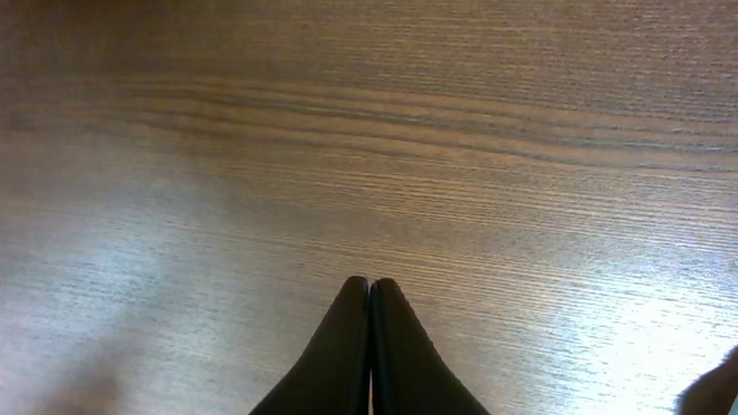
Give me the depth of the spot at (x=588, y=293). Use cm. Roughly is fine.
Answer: about 25 cm
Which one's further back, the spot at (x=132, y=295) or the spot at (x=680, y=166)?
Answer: the spot at (x=132, y=295)
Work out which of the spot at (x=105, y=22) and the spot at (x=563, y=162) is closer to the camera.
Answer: the spot at (x=563, y=162)
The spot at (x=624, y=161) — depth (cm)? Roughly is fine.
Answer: about 23 cm
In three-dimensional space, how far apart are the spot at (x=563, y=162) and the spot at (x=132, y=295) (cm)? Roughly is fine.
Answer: about 33 cm
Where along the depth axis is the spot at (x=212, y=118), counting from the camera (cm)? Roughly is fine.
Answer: about 28 cm
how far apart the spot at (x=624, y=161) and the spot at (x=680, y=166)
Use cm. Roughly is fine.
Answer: about 3 cm
